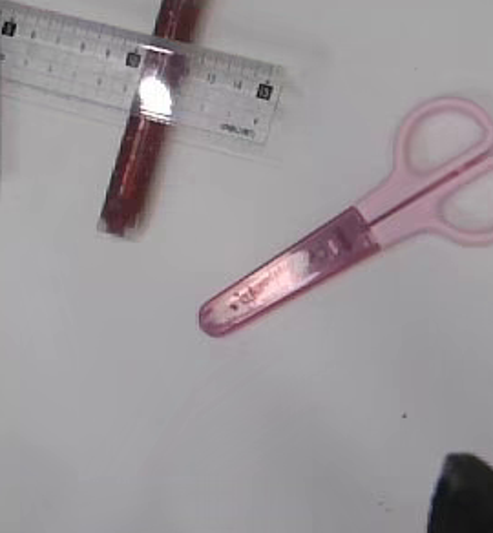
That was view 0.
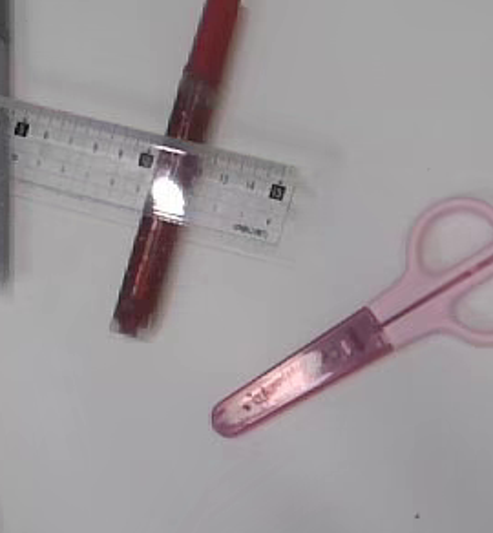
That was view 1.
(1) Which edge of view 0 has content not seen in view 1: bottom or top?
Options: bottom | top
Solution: bottom
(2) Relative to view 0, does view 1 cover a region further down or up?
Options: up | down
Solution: up
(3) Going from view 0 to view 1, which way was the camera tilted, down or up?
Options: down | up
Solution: up
